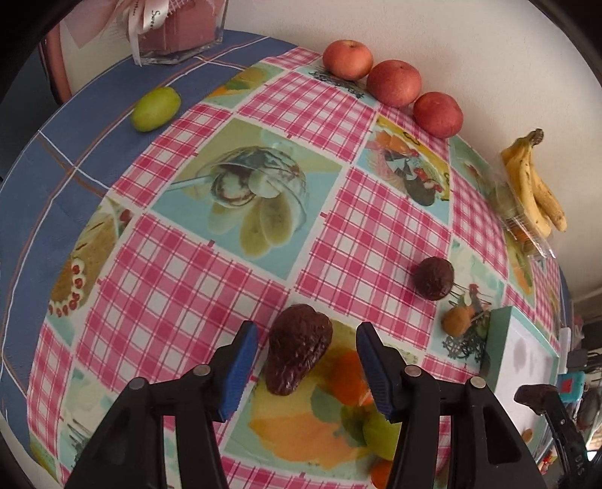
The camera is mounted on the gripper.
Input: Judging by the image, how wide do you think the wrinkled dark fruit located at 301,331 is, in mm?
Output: About 30 millimetres.
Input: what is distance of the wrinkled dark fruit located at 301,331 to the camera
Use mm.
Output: About 121 millimetres.
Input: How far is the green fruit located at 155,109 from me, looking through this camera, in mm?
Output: About 135 millimetres.
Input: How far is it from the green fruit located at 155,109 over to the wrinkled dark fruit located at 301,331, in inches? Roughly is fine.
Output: About 8 inches.
